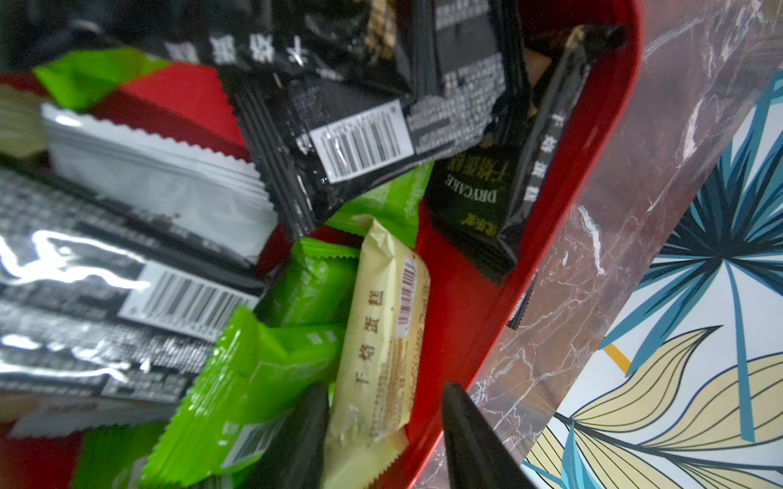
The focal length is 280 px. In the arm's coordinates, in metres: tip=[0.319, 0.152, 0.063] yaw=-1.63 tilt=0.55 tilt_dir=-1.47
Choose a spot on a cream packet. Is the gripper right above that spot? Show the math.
Cream packet: pixel (382, 339)
Spot straight below the gripper: (386, 397)
Offset right in the image ≈ 0.000 m
Offset up in the image ≈ 0.022 m
Image right, in the arm's axes = (cos(yaw), sin(yaw)) = (cos(-1.63), sin(-1.63)) = (-0.059, -0.998)
Image up, in the arm's axes = (-sin(yaw), cos(yaw)) = (0.998, -0.059)
Move = offset right * image right + offset up * image up = 0.000 * (-0.059, -0.998) + 0.022 * (0.998, -0.059) = (0.022, -0.001) m
Target = tip + move = (0.319, 0.152) + (0.022, -0.001) = (0.341, 0.151) m
Distance to move = sqrt(0.022^2 + (-0.001)^2) = 0.022 m
Lined up (within 0.02 m)? 0.022 >= 0.02, so no
